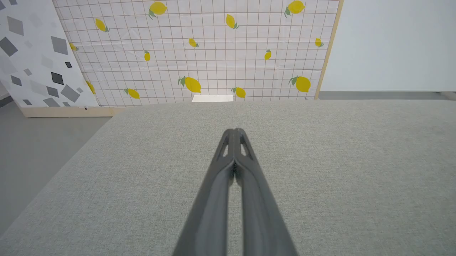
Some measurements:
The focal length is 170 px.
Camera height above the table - 8.2 inches
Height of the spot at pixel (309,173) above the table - 0.0 inches
